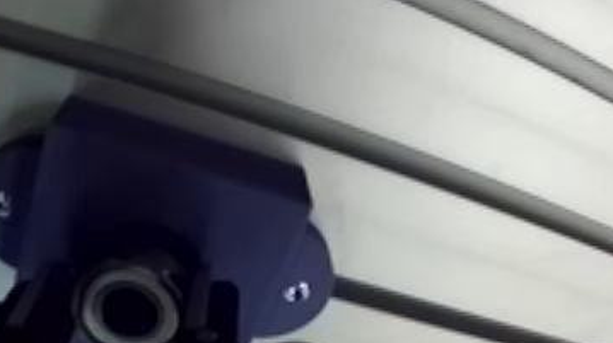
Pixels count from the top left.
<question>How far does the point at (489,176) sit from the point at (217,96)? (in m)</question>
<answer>Close to 0.093 m.</answer>
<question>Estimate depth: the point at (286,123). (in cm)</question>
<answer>20.0 cm.</answer>
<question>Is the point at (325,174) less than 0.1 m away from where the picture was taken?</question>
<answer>no</answer>
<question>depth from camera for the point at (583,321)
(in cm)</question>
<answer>It's roughly 23.9 cm from the lens.</answer>
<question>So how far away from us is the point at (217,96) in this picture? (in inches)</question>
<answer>Somewhere near 7.6 in.</answer>
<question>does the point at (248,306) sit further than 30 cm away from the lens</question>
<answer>no</answer>
